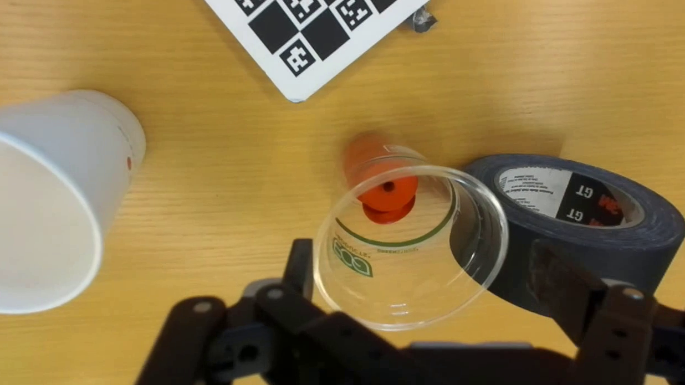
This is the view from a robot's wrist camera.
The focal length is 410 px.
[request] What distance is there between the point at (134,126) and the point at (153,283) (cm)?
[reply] Approx. 13.3 cm.
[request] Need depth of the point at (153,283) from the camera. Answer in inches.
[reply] Approx. 12.5 in.
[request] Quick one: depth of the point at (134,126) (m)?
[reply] Approx. 0.246 m.
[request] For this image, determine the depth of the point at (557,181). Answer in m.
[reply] Approx. 0.279 m.
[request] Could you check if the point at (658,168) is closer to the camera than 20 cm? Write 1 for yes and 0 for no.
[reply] 0
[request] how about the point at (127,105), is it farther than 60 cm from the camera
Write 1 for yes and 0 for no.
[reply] 0
